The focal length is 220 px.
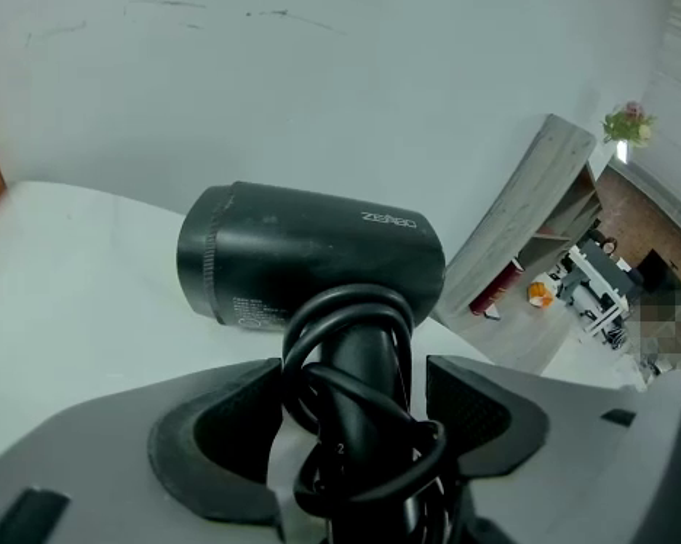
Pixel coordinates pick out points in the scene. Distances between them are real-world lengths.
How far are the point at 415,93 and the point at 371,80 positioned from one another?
0.070m

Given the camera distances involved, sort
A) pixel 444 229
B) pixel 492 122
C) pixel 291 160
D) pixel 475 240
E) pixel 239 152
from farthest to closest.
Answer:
pixel 475 240
pixel 444 229
pixel 492 122
pixel 291 160
pixel 239 152

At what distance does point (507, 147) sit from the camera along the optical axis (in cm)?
35.7

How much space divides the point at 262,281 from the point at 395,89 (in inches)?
11.49

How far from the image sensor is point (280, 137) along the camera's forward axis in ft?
0.779

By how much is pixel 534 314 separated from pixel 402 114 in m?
1.050

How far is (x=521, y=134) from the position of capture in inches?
13.29

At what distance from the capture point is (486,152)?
1.154 ft

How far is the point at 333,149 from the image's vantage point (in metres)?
0.270

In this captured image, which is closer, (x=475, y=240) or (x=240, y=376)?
(x=240, y=376)

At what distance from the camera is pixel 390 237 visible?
10.1 centimetres

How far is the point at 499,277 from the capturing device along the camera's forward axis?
0.572m

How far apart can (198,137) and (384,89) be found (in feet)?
0.770

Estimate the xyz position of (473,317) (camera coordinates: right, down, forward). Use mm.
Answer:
(444, 161, 663)

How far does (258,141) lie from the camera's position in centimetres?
23.3

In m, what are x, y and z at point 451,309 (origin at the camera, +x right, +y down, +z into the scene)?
(0.354, 0.124, 0.653)

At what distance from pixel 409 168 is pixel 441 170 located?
0.250 ft

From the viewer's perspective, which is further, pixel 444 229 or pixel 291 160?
pixel 444 229

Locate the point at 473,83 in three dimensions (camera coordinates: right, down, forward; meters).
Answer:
(0.204, -0.292, 0.236)

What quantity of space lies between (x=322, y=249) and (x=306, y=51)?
236mm

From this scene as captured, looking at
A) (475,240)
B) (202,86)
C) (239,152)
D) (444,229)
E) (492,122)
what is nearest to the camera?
(202,86)

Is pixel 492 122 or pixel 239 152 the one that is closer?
pixel 239 152

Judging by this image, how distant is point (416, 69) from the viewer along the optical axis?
209 millimetres
